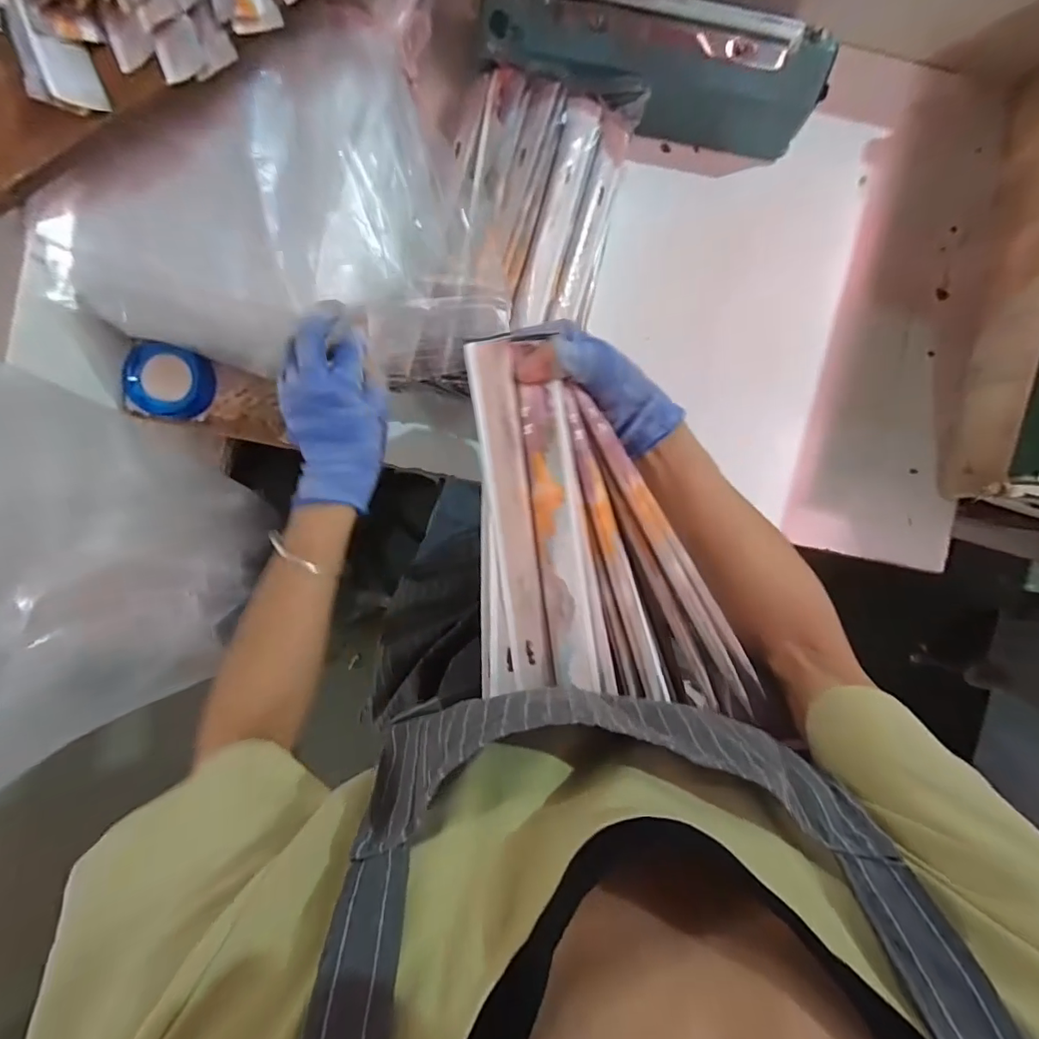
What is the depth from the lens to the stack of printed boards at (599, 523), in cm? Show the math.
Edge pixels: (532, 333), (532, 689)
Real size across the view ≈ 23.0 cm
Size in the image = 689 - 333 = 356 px
Focal length ≈ 500 px
Depth = focal length · real size / size in the image = 500 · 23.0 / 356 = 32.3 cm
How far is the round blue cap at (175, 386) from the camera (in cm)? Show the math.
Edge pixels: (121, 381), (217, 381)
Real size across the view ≈ 8.8 cm
Size in the image = 217 - 121 = 96 px
Depth = focal length · real size / size in the image = 500 · 8.8 / 96 = 45.8 cm
